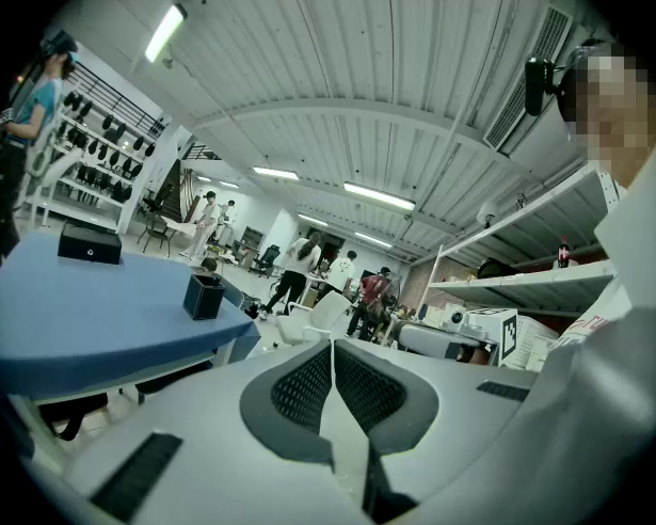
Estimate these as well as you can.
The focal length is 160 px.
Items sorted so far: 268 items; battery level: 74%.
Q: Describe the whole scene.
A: This is a wide view of a busy indoor workspace with a white ribbed ceiling and long bright lights. Several people are standing around the room, with a blue-covered table on the left and white shelves on the right. A gripper with dark textured pads is in the foreground.
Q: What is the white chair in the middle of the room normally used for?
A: Sitting on.
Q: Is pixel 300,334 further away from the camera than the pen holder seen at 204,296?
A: Yes
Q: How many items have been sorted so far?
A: 268 items.
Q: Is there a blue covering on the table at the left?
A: Yes, there is.
